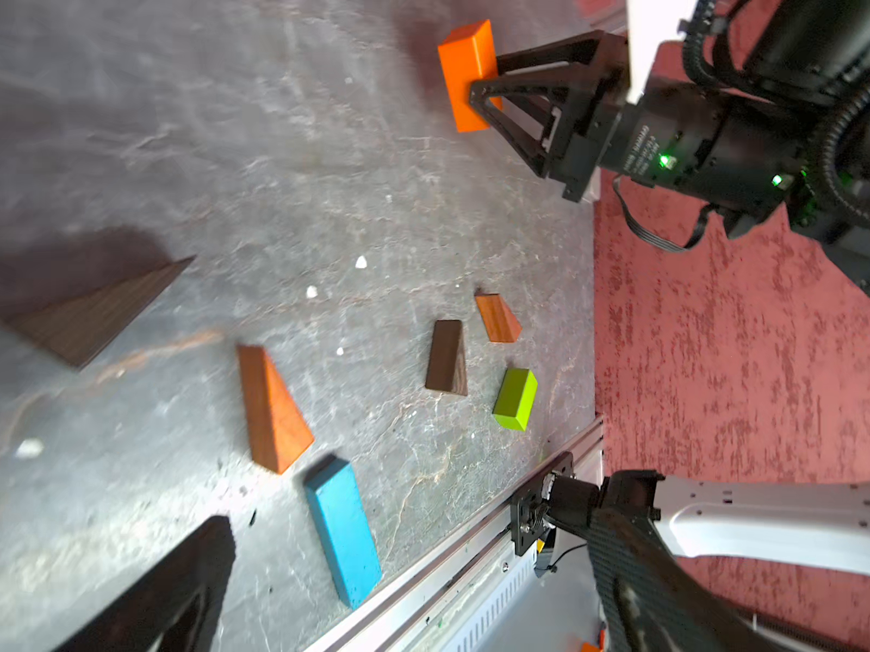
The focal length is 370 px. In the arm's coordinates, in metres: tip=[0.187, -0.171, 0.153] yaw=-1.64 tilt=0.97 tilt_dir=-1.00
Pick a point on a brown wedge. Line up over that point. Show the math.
Brown wedge: at (272, 412)
Going straight down, the gripper lands at: (200, 438)
Gap right in the image ~ 0.023 m
Gap up in the image ~ 0.013 m
Image right, in the arm's axes = (cos(yaw), sin(yaw)) = (cos(-1.64), sin(-1.64)) = (-0.069, -0.998)
Image up, in the arm's axes = (-sin(yaw), cos(yaw)) = (0.998, -0.069)
Move = gap right * image right + gap up * image up = 0.023 * (-0.069, -0.998) + 0.013 * (0.998, -0.069) = (0.011, -0.024) m
New position = tip + move = (0.187, -0.171) + (0.011, -0.024) = (0.198, -0.195) m
Distance to move = sqrt(0.011**2 + (-0.024)**2) = 0.026 m
Lined up to begin with (within 0.02 m)? 0.026 >= 0.02, so no
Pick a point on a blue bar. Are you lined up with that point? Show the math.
Blue bar: at (343, 530)
Going straight down, the gripper lands at: (200, 438)
Gap right in the image ~ 0.083 m
Gap up in the image ~ -0.069 m
Image right, in the arm's axes = (cos(yaw), sin(yaw)) = (cos(-1.64), sin(-1.64)) = (-0.069, -0.998)
Image up, in the arm's axes = (-sin(yaw), cos(yaw)) = (0.998, -0.069)
Move = gap right * image right + gap up * image up = 0.083 * (-0.069, -0.998) + (-0.069) * (0.998, -0.069) = (-0.075, -0.078) m
New position = tip + move = (0.187, -0.171) + (-0.075, -0.078) = (0.112, -0.249) m
Distance to move = sqrt((-0.075)**2 + (-0.078)**2) = 0.108 m
Lined up (within 0.02 m)? 0.108 >= 0.02, so no
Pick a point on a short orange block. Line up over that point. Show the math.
Short orange block: at (464, 74)
Going straight down, the gripper lands at: (200, 438)
Gap right in the image ~ 0.147 m
Gap up in the image ~ 0.228 m
Image right, in the arm's axes = (cos(yaw), sin(yaw)) = (cos(-1.64), sin(-1.64)) = (-0.069, -0.998)
Image up, in the arm's axes = (-sin(yaw), cos(yaw)) = (0.998, -0.069)
Move = gap right * image right + gap up * image up = 0.147 * (-0.069, -0.998) + 0.228 * (0.998, -0.069) = (0.217, -0.162) m
New position = tip + move = (0.187, -0.171) + (0.217, -0.162) = (0.404, -0.333) m
Distance to move = sqrt(0.217**2 + (-0.162)**2) = 0.271 m
Lined up to begin with (within 0.02 m)? 0.271 >= 0.02, so no
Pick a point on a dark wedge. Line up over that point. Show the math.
Dark wedge: at (92, 317)
Going straight down, the gripper lands at: (200, 438)
Gap right in the image ~ -0.048 m
Gap up in the image ~ 0.055 m
Image right, in the arm's axes = (cos(yaw), sin(yaw)) = (cos(-1.64), sin(-1.64)) = (-0.069, -0.998)
Image up, in the arm's axes = (-sin(yaw), cos(yaw)) = (0.998, -0.069)
Move = gap right * image right + gap up * image up = -0.048 * (-0.069, -0.998) + 0.055 * (0.998, -0.069) = (0.058, 0.044) m
New position = tip + move = (0.187, -0.171) + (0.058, 0.044) = (0.245, -0.127) m
Distance to move = sqrt(0.058**2 + 0.044**2) = 0.073 m
Lined up to begin with (within 0.02 m)? 0.073 >= 0.02, so no
